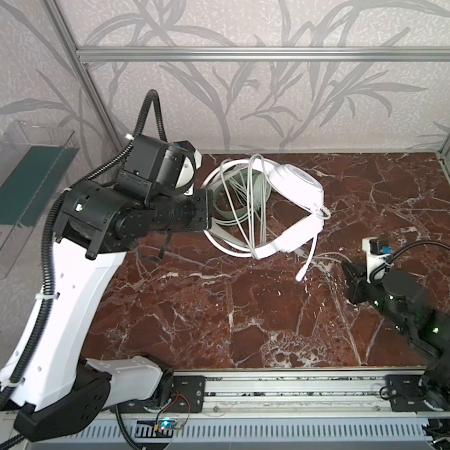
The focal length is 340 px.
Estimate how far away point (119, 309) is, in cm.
88.0
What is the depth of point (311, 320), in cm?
85.8
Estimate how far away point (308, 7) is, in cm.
89.4
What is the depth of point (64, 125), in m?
0.948
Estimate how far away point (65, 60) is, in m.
0.946
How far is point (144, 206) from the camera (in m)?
0.417
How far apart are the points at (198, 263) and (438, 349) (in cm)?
62.1
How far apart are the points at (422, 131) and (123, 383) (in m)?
1.155
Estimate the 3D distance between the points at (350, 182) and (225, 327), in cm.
61.1
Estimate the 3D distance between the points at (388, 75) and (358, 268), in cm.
63.0
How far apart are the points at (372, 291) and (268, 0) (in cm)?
75.1
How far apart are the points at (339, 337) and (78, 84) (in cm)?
101.8
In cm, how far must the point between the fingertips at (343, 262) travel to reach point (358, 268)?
7.4
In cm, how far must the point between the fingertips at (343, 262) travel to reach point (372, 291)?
12.2
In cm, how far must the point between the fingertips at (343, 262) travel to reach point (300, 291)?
16.8
